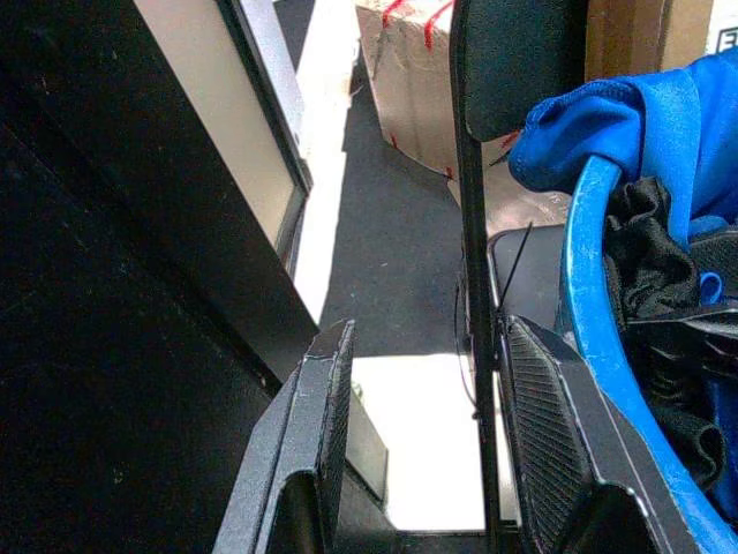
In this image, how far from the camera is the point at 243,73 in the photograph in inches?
35.31

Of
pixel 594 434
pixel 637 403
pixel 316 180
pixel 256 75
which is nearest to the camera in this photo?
pixel 594 434

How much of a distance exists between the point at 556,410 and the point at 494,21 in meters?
0.331

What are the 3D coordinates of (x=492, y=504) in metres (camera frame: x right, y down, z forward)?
(0.151, 0.298, 0.603)

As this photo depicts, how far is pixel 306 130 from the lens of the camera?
1.134 m

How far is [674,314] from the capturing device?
16.2 centimetres

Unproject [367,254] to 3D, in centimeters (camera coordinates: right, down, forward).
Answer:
(-1.7, -4.0, 99.9)

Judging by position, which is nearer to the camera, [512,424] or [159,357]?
[512,424]

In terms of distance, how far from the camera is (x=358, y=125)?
1.234 m

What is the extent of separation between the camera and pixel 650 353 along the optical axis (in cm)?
16.9

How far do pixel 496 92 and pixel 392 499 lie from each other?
0.648m

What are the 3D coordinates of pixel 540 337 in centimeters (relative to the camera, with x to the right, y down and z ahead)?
(3.4, 1.3, 9.6)

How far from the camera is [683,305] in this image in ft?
0.549

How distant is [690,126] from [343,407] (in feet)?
0.609

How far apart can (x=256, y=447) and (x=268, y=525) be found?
0.014 metres

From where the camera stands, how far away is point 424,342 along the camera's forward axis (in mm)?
882

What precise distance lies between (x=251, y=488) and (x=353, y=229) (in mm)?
981

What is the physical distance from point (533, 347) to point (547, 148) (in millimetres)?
172

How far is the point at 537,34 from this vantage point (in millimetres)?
337

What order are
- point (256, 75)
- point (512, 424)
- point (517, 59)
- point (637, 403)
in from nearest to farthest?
point (512, 424), point (637, 403), point (517, 59), point (256, 75)

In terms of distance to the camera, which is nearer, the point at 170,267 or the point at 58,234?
the point at 58,234

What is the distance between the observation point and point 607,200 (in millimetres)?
190

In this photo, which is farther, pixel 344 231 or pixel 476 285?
pixel 344 231
